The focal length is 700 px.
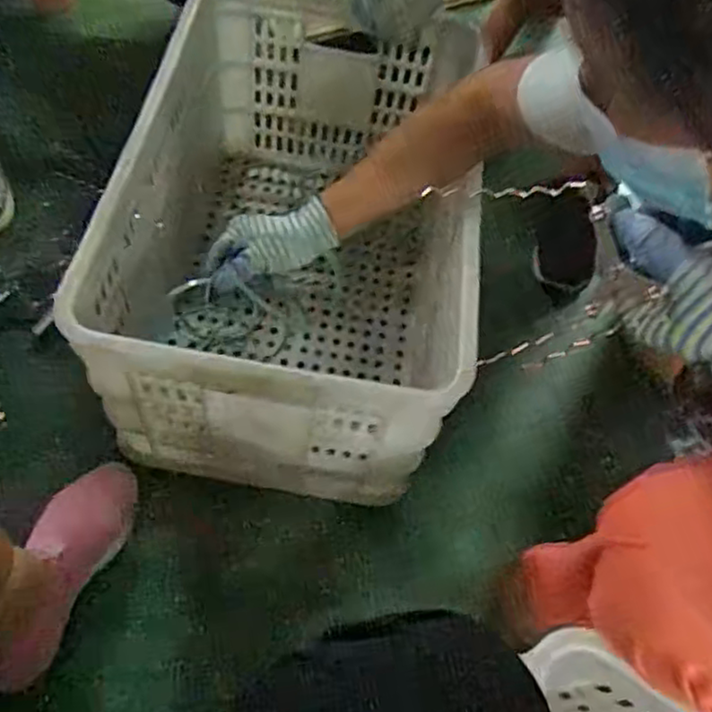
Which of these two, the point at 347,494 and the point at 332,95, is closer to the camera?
the point at 347,494

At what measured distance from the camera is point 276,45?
1.03 m

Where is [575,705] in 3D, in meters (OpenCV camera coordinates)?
(0.181, 0.289, 0.588)

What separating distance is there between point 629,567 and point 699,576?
0.05m

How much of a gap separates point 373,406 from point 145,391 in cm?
22.0

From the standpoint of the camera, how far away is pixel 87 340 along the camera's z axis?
0.58m

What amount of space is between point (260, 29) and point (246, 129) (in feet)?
0.54

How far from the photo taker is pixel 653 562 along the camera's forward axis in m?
0.44

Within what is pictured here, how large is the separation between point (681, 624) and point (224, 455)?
0.50 metres

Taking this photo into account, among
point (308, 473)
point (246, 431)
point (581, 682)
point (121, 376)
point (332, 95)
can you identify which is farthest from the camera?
point (332, 95)

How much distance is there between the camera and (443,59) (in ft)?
3.03

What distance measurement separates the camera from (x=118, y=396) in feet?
2.23

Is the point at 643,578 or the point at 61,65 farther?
the point at 61,65

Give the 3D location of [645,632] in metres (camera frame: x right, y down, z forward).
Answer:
(0.174, 0.167, 0.430)

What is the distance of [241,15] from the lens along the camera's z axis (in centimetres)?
98.7

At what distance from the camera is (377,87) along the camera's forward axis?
1.01 metres

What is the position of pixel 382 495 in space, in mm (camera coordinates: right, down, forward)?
(30, 163, 820)

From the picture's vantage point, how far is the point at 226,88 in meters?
1.07

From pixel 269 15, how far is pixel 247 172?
0.24 m

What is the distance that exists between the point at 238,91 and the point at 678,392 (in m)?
0.77

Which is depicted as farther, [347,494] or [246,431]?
[347,494]

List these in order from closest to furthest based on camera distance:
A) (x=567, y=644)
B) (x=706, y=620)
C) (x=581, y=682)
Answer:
(x=706, y=620) < (x=567, y=644) < (x=581, y=682)

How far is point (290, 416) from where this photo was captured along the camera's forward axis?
0.66m
